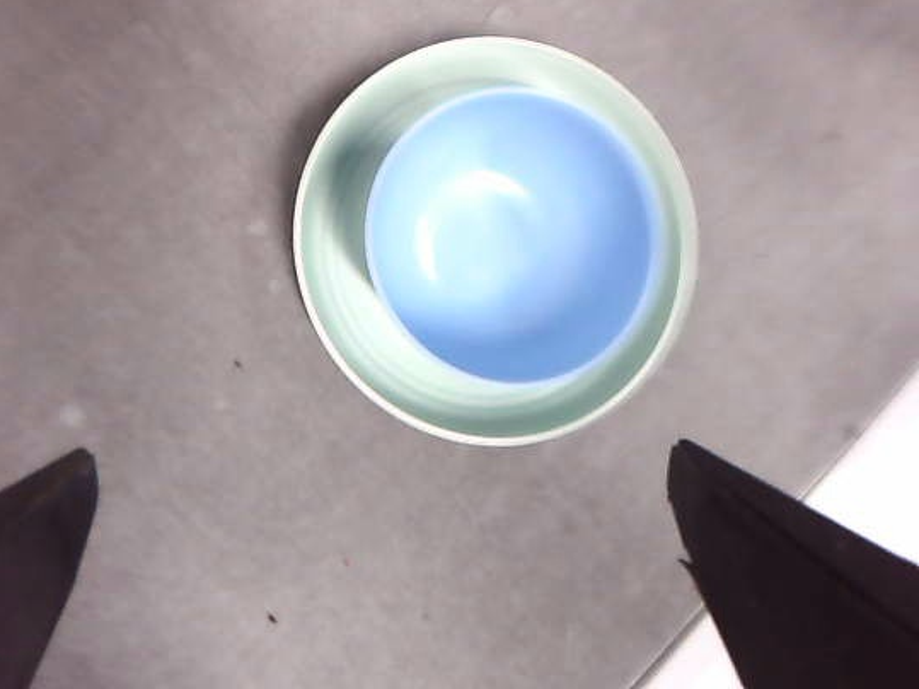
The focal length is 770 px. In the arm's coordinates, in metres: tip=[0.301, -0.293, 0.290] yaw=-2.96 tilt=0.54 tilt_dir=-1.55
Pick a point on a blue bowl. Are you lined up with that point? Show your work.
Blue bowl: at (515, 249)
Where the gripper would land: (339, 436)
Offset right in the picture ~ 0.092 m
Offset up in the picture ~ 0.095 m
Picture right, in the arm's axes = (cos(yaw), sin(yaw)) = (cos(-2.96), sin(-2.96)) = (-0.984, -0.181)
Picture up, in the arm's axes = (-sin(yaw), cos(yaw)) = (0.181, -0.984)
Move = offset right * picture right + offset up * picture up = 0.092 * (-0.984, -0.181) + 0.095 * (0.181, -0.984) = (-0.073, -0.110) m
New position = tip + move = (0.301, -0.293) + (-0.073, -0.110) = (0.228, -0.403) m
Distance to move = sqrt((-0.073)**2 + (-0.110)**2) = 0.132 m
Lined up (within 0.02 m)? 0.132 >= 0.02, so no
